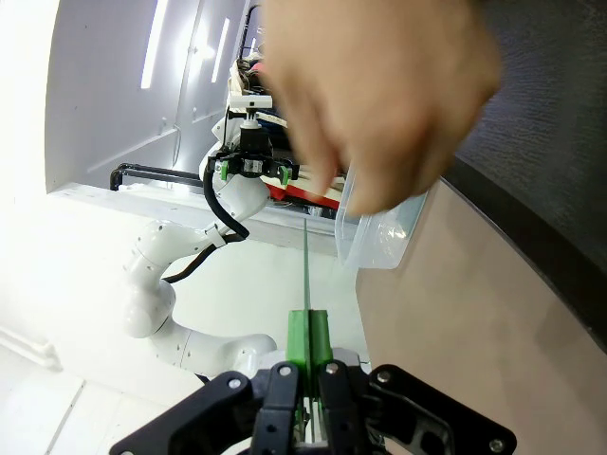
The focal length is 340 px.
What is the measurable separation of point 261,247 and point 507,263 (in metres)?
1.617

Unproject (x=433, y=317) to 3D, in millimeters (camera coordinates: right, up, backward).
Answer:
(177, -112, -436)

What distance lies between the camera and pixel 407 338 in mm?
502

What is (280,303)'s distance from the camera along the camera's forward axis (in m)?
2.005

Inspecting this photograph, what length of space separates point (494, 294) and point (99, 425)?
322.9 cm

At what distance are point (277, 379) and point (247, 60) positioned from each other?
1.886 metres

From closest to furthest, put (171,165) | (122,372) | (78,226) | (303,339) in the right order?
1. (303,339)
2. (78,226)
3. (122,372)
4. (171,165)

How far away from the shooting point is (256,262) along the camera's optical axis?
1.896 meters

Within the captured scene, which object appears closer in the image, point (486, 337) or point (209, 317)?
point (486, 337)

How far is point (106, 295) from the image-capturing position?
2088 millimetres

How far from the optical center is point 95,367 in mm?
2463

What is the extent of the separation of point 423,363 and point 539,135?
0.327m

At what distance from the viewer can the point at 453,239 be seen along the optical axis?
0.427 m

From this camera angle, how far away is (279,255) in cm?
187.3

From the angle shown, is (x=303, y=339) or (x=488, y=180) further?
(x=488, y=180)

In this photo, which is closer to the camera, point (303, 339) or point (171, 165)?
point (303, 339)

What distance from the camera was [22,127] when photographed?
155.1 centimetres

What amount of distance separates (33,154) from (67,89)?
0.464 m

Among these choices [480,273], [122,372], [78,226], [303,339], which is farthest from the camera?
[122,372]

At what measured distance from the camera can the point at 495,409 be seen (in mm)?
260

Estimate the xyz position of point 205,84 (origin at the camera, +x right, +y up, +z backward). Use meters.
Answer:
(-1.475, 2.244, -4.626)

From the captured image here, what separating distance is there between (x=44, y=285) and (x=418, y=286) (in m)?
2.730

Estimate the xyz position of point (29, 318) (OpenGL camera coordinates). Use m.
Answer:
(-2.413, -0.737, -2.251)
